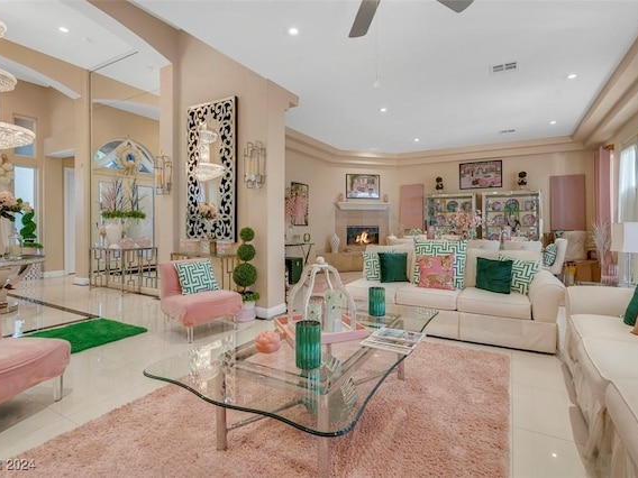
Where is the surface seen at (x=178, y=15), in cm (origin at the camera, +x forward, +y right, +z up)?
(305, -128, 204)

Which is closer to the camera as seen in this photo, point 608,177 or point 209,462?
point 209,462

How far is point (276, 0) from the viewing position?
9.10ft

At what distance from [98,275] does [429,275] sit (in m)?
5.92

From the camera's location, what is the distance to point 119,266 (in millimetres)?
6131

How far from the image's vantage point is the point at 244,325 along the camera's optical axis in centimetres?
399

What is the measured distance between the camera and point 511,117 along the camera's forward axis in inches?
218

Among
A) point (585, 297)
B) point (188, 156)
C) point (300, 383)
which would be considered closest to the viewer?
point (300, 383)

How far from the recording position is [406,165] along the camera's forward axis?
28.4 feet

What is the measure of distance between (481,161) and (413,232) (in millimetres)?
2353

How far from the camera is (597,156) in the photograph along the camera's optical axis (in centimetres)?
616

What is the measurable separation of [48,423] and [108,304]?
3.26 m

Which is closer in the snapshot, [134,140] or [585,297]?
[585,297]

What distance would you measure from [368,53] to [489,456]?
145 inches

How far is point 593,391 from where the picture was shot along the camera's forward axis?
1643 millimetres

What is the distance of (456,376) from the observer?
8.16 feet

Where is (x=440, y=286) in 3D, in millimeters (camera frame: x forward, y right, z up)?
(3519, 1327, -517)

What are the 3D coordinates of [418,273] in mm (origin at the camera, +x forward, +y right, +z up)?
(3714, 1140, -390)

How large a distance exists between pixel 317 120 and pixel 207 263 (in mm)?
3533

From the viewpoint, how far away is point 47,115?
710 centimetres

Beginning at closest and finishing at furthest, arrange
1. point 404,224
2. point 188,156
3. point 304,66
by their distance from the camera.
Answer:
point 304,66, point 188,156, point 404,224

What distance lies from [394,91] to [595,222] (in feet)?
16.0
